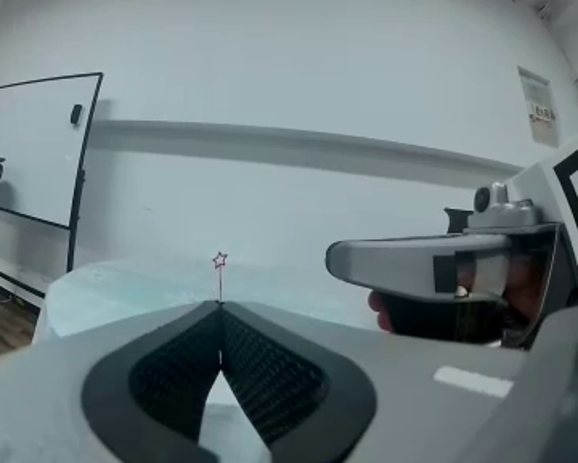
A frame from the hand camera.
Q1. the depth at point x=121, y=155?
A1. 1.21m

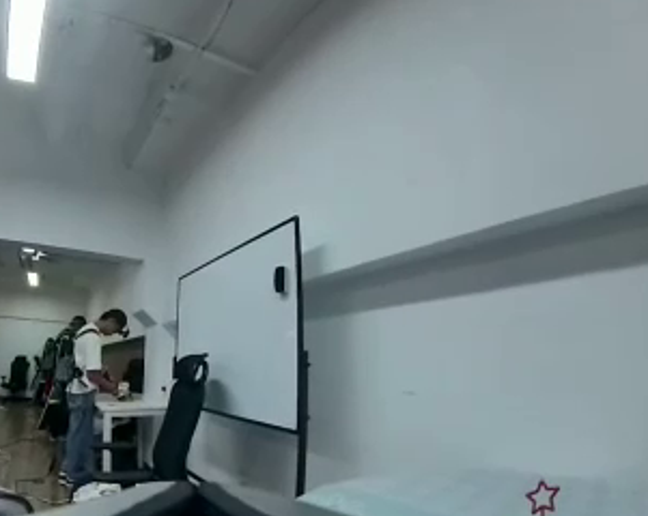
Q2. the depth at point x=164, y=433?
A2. 1.36m

